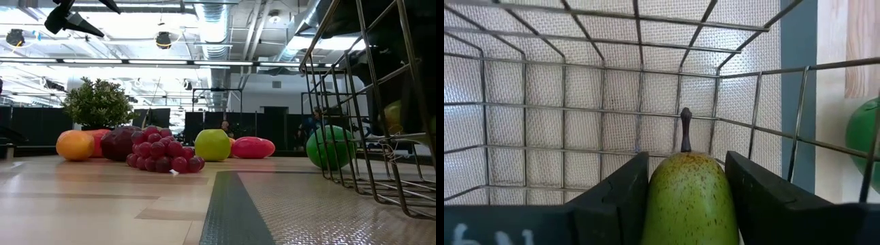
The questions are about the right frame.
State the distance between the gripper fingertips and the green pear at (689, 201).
About 1.2 in straight-line.

